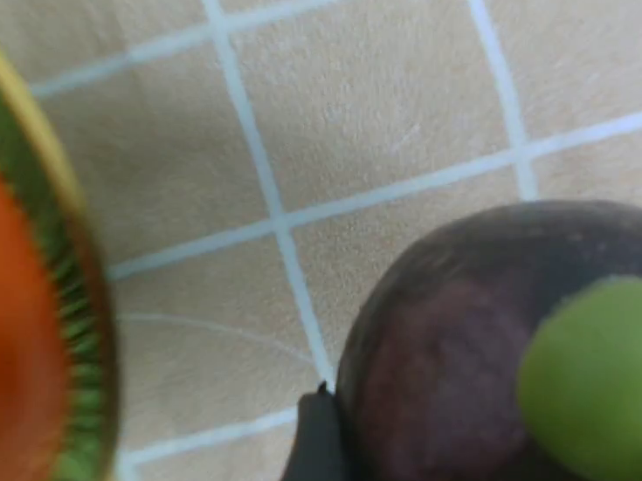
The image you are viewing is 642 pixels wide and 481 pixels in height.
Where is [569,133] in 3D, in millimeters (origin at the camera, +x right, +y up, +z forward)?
(49, 21, 165)

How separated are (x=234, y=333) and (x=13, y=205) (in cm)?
5.7

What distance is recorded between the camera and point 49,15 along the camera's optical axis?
0.528 feet

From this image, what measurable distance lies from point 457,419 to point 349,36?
97 mm

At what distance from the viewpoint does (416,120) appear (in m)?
0.164

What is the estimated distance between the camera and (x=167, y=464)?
0.559ft

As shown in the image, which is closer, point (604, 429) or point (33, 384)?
point (604, 429)

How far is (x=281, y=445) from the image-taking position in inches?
6.69

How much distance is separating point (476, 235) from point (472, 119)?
6.9 centimetres

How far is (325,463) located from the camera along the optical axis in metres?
0.092

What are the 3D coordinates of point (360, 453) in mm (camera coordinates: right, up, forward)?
(5, -26, 96)

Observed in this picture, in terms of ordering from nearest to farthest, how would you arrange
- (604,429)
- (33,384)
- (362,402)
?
(604,429), (362,402), (33,384)

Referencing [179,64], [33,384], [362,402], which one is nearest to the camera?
[362,402]

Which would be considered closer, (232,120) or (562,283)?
(562,283)

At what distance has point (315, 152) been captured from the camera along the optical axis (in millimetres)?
164

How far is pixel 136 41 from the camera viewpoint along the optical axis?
162 mm

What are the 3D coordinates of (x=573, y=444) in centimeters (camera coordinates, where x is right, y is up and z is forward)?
(2.4, -2.0, 7.9)

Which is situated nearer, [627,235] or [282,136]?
[627,235]

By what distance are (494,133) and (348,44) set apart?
34 millimetres

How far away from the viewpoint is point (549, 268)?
0.297 feet

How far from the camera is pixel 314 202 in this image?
0.165 meters

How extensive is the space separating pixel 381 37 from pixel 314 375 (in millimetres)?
71
